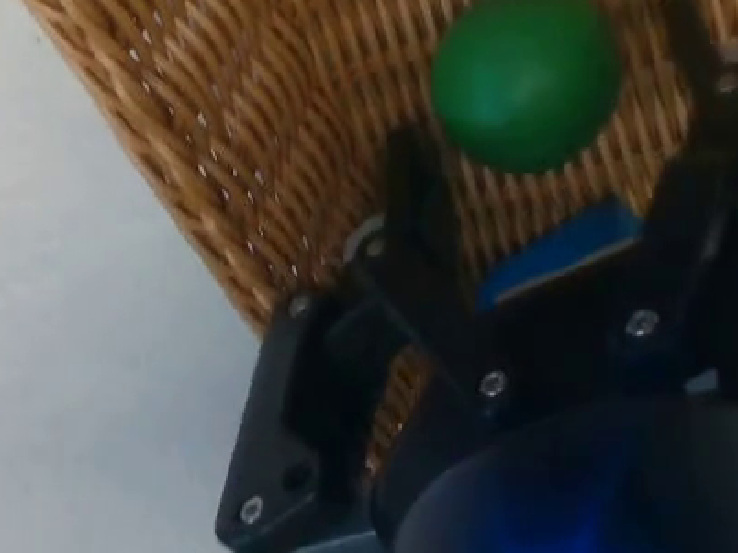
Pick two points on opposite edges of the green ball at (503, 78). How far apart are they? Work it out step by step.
Actual size ≈ 4.4 cm
Edges: (430, 78), (623, 78)
Apparent size = 623 - 430 = 193 px
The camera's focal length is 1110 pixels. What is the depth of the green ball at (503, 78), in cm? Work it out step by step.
Depth = focal length × actual size / apparent size = 1110 × 4.4 / 193 = 25.3 cm
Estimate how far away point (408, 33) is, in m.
0.286
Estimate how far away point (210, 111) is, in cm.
25.9
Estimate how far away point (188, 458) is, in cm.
42.9
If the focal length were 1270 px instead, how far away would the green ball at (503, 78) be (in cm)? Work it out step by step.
Depth = focal length × actual size / apparent size = 1270 × 4.4 / 193 = 29.0 cm
